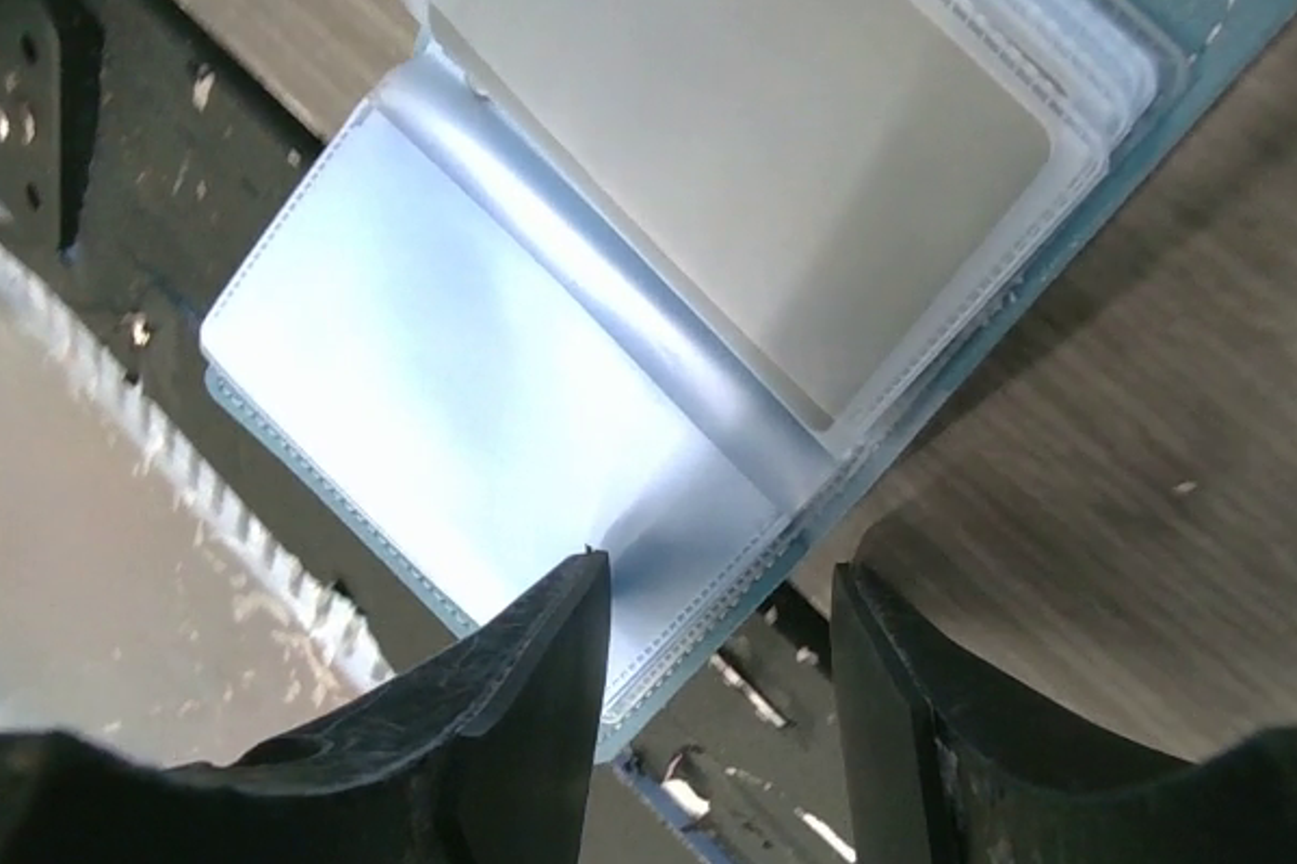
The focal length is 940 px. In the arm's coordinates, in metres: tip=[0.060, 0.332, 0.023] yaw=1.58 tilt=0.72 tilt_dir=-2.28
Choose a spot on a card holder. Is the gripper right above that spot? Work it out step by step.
Card holder: at (676, 226)
Going straight down, the gripper lands at: (711, 583)
Offset right in the picture ≈ -0.006 m
Offset up in the picture ≈ 0.055 m
Picture right, in the arm's axes = (cos(yaw), sin(yaw)) = (cos(1.58), sin(1.58)) = (-0.009, 1.000)
Picture up, in the arm's axes = (-sin(yaw), cos(yaw)) = (-1.000, -0.009)
Move = offset right * picture right + offset up * picture up = -0.006 * (-0.009, 1.000) + 0.055 * (-1.000, -0.009) = (-0.055, -0.006) m
Target = tip + move = (0.060, 0.332) + (-0.055, -0.006) = (0.005, 0.326) m
Length of the move = sqrt((-0.055)^2 + (-0.006)^2) = 0.055 m
Lined up (within 0.02 m)? 0.055 >= 0.02, so no
